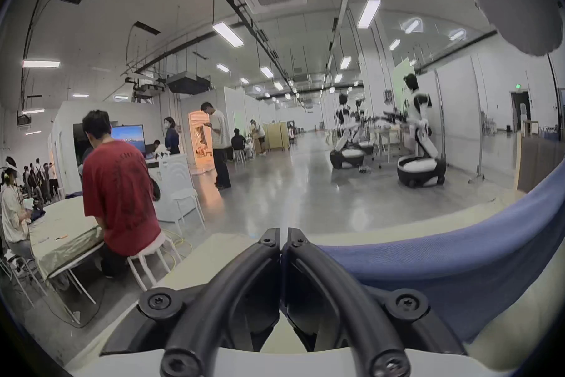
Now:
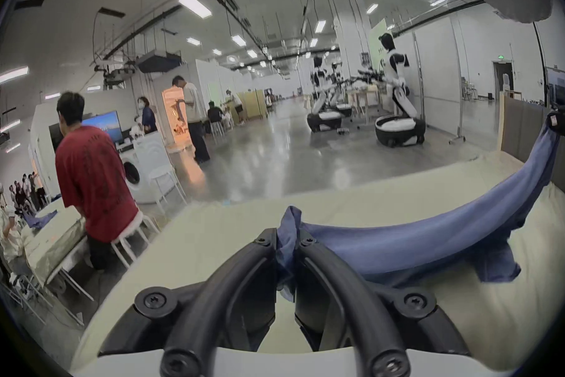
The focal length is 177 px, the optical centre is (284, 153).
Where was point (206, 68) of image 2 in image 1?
[233, 96]
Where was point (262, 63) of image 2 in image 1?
[287, 95]
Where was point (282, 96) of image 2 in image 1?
[304, 129]
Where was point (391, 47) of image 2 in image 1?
[415, 87]
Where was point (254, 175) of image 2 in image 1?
[271, 207]
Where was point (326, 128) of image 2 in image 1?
[348, 166]
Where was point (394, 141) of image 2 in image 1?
[415, 182]
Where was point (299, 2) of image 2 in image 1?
[326, 37]
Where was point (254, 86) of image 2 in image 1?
[277, 117]
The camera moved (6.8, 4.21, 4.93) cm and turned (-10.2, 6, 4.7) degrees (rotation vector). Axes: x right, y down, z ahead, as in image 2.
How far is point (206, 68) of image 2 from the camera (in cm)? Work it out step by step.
In image 1: (233, 96)
Lens distortion: too large to triangulate
Depth ≈ 627.8 cm
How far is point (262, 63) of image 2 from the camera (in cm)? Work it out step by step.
In image 1: (287, 95)
Lens distortion: too large to triangulate
Depth ≈ 727.7 cm
